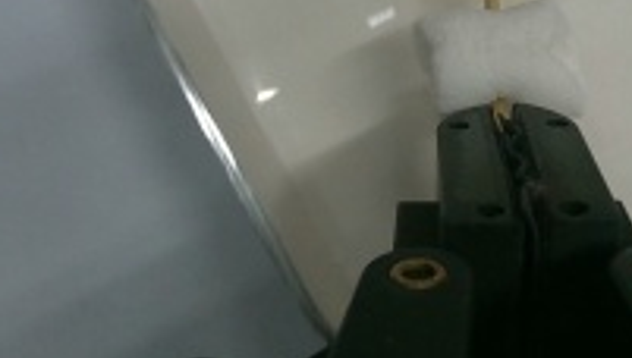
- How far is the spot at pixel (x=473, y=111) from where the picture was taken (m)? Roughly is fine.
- Roughly 0.09 metres from the viewpoint.
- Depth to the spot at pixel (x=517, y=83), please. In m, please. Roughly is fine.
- It's about 0.09 metres away.
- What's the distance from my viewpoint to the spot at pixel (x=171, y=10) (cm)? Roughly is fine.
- I'd estimate 12 centimetres.
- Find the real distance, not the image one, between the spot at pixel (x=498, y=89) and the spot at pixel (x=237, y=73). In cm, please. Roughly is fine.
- 5 centimetres or so.
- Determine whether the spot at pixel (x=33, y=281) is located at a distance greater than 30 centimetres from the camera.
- no
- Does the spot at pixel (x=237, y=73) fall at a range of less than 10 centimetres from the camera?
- no
